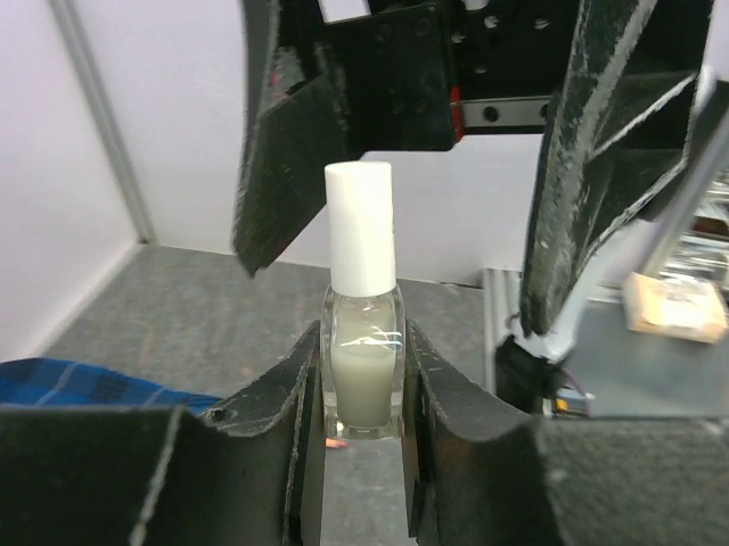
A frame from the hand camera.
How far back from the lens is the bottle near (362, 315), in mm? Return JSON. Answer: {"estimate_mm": 108}
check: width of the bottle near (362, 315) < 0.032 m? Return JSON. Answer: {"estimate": true}
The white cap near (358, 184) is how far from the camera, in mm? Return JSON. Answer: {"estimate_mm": 99}
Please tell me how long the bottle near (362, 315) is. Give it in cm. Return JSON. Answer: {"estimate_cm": 7}
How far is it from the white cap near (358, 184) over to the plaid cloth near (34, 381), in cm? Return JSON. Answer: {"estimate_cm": 68}
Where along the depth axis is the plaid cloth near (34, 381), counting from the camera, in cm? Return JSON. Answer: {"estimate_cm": 59}
